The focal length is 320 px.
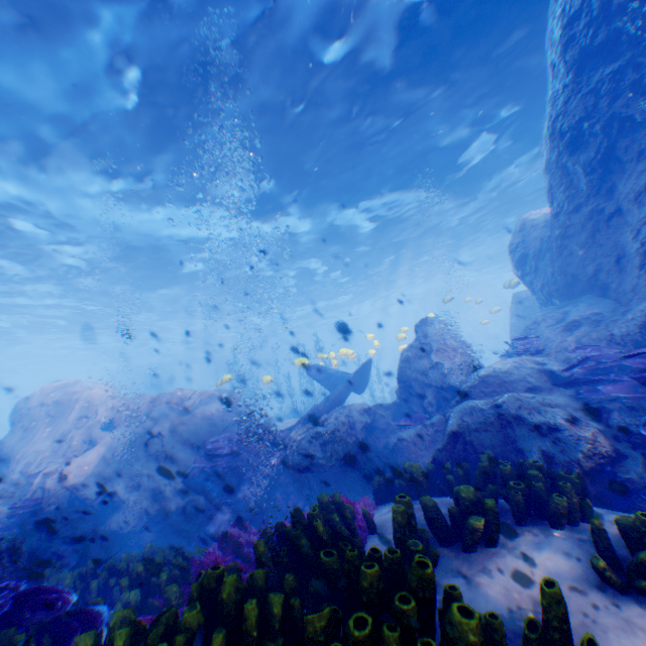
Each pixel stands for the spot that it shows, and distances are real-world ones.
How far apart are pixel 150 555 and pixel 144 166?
501 inches

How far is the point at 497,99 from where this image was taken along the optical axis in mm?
12094

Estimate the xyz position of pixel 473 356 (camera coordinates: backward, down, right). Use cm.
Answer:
(-1090, 114, 509)

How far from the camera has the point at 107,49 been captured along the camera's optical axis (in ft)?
27.0

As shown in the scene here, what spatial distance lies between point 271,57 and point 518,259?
35.6 feet

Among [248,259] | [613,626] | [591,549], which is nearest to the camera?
[613,626]

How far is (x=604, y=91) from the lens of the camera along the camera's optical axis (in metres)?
7.15

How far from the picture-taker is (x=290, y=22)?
8328mm

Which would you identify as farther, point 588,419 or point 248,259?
point 248,259

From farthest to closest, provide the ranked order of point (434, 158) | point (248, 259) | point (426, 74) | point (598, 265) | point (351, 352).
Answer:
point (248, 259)
point (351, 352)
point (434, 158)
point (426, 74)
point (598, 265)

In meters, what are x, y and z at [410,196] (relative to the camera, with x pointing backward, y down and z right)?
(-18.08, -7.09, 4.89)

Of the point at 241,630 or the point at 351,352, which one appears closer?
the point at 241,630

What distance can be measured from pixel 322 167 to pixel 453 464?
506 inches

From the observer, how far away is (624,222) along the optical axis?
7621 millimetres

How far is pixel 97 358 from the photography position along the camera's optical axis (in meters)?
52.8

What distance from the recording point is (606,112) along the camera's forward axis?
7266mm

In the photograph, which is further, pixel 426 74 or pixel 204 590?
pixel 426 74

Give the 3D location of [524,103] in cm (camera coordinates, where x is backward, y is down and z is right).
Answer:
(-1254, -852, 782)

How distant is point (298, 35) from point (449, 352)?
33.0ft

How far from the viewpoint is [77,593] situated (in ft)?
14.3

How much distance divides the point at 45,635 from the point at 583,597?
4.76 m

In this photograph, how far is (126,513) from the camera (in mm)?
9656

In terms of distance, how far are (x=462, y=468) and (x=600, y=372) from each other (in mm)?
4054
